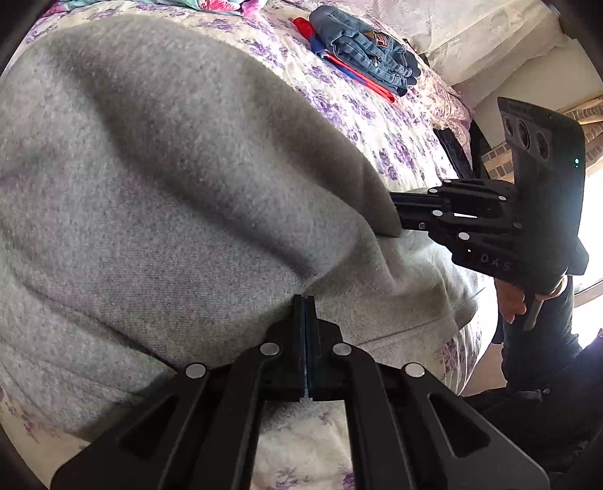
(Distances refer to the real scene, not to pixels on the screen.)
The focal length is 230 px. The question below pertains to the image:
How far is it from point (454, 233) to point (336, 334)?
97mm

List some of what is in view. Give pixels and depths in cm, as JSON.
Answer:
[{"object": "grey fleece pants", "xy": [181, 196], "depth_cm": 8.4}]

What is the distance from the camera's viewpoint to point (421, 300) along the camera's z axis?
16.6 centimetres

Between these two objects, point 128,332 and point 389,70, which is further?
point 389,70

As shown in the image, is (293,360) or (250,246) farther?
(250,246)

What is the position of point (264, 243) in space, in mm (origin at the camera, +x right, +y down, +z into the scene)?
(-15, -2, 102)

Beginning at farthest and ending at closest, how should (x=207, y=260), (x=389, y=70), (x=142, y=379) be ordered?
(x=389, y=70) > (x=207, y=260) > (x=142, y=379)

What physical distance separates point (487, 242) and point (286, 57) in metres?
0.29

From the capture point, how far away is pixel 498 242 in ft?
0.32

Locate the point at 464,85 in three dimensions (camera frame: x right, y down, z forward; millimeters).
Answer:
(721, -710, 629)

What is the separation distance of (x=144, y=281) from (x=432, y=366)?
9.78 inches

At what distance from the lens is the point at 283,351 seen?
0.08 m

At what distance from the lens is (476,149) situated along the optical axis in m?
0.72

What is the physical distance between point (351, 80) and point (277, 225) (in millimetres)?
360

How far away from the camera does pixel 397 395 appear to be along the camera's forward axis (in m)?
0.06

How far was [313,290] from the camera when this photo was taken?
0.396 ft

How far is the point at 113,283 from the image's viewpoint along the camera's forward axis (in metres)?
0.07

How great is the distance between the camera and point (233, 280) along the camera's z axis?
0.10 metres
